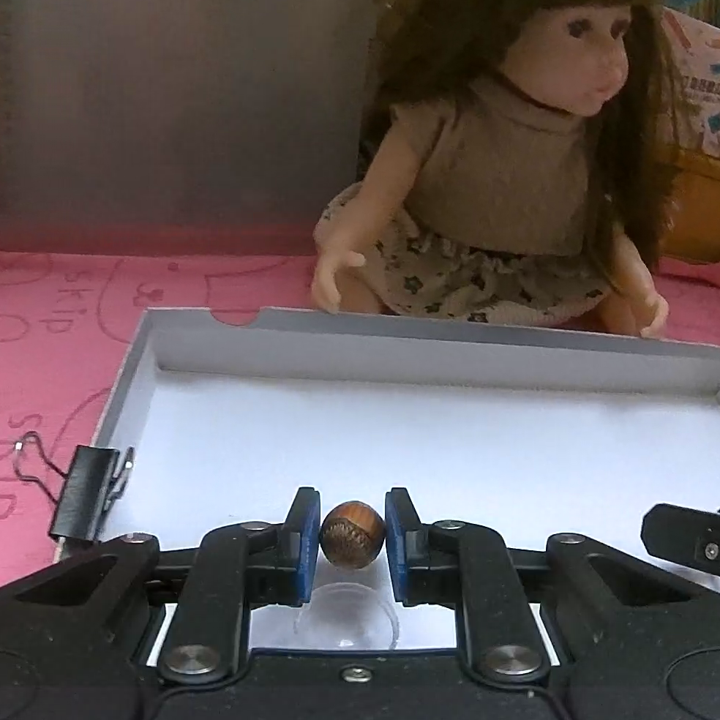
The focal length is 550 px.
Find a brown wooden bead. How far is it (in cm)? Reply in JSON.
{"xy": [352, 530], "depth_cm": 13.3}
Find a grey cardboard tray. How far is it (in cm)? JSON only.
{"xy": [531, 434], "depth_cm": 22.8}
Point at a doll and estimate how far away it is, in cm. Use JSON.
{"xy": [514, 189], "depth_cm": 24.8}
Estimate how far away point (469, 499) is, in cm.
20.1
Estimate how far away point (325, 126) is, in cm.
29.1
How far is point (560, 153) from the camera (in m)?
0.234
